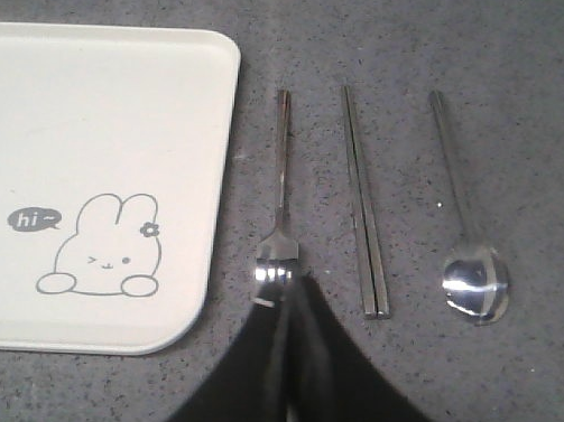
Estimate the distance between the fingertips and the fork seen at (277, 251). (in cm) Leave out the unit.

20.9

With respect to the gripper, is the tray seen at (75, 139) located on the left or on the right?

left

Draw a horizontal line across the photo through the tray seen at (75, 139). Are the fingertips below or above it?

below

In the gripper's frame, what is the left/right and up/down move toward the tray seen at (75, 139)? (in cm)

14.5 to the left, 4.2 down

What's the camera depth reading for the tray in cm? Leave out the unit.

38.0

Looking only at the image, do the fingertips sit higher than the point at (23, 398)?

yes

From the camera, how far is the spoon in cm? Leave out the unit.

31.0

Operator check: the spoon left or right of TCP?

right

